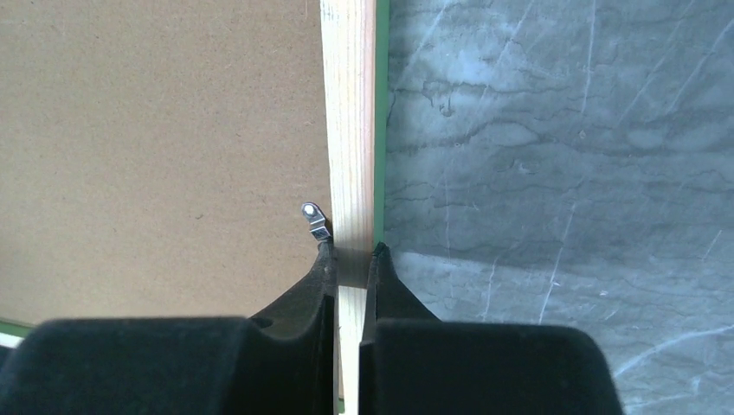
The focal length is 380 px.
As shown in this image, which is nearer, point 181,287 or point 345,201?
point 345,201

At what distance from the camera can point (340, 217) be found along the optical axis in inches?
5.36

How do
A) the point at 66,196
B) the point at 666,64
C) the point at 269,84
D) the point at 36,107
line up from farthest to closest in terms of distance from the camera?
1. the point at 66,196
2. the point at 36,107
3. the point at 269,84
4. the point at 666,64

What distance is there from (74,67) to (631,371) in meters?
0.27

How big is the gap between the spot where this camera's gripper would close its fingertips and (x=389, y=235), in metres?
0.01

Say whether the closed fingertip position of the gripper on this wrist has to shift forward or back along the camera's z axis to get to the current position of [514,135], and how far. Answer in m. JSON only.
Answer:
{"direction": "back", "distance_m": 0.026}

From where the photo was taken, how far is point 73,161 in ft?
0.57

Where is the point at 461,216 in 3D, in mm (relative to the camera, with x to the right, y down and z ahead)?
(33, 4, 143)

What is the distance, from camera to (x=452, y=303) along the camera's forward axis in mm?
167

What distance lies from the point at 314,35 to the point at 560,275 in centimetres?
12.6

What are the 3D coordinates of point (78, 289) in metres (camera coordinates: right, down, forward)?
(-0.181, 0.051, 0.228)

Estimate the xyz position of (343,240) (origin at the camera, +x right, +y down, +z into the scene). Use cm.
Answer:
(-1.1, 1.3, 13.9)

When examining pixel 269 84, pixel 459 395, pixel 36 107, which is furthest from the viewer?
pixel 36 107

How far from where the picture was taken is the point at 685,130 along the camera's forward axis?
111 millimetres

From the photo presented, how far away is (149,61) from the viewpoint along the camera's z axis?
0.14 m

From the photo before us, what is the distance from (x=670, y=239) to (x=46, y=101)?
0.25 metres

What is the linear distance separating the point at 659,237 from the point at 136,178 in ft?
0.70

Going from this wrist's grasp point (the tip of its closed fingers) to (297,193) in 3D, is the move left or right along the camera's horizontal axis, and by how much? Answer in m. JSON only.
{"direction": "left", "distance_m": 0.026}

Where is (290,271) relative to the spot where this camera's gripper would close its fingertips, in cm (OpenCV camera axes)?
(-3.4, 1.3, 3.0)

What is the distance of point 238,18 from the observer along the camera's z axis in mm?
124

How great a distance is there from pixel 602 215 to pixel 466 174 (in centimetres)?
4.9

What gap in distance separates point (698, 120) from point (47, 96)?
0.24 m

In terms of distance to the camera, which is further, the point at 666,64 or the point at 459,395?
the point at 666,64

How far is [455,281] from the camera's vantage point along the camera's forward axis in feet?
0.53

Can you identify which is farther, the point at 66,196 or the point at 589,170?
the point at 66,196

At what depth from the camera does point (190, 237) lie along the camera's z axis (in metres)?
0.18

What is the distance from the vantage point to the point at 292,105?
13.5cm
